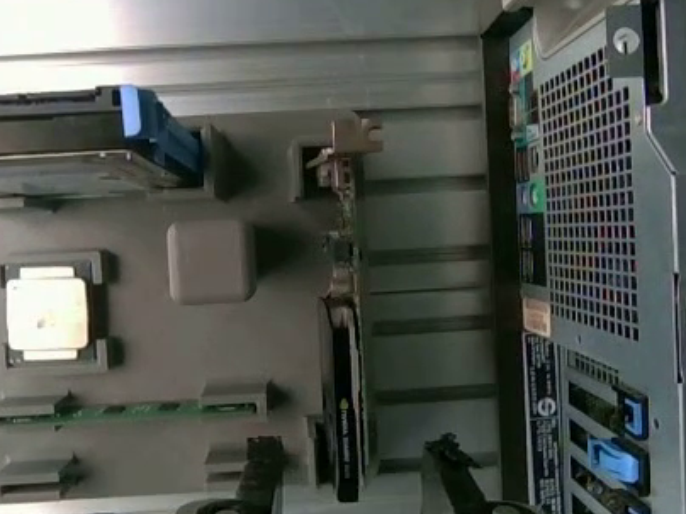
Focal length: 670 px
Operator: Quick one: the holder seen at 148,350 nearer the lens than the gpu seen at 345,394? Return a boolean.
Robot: false
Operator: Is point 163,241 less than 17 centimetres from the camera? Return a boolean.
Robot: false
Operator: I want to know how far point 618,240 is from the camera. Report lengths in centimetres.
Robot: 25.1 centimetres
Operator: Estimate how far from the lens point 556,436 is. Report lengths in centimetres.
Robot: 36.7 centimetres
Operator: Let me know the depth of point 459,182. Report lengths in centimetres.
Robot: 38.1 centimetres
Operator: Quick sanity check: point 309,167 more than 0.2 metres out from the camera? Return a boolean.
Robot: true
